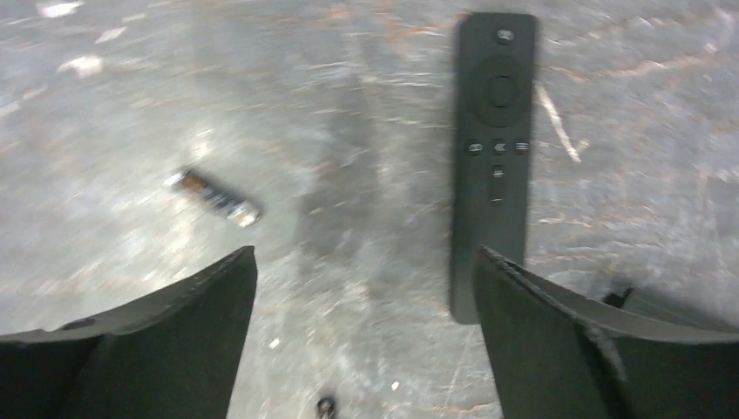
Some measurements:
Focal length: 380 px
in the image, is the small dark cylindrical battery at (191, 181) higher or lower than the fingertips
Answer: higher
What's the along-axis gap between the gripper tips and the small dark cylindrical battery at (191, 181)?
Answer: 0.041m
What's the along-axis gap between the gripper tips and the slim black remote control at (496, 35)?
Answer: 0.089m
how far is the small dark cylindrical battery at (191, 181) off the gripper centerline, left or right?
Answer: left 0.081m
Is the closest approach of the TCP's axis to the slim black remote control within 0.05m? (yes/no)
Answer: no
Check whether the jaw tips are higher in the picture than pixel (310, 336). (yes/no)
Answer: yes
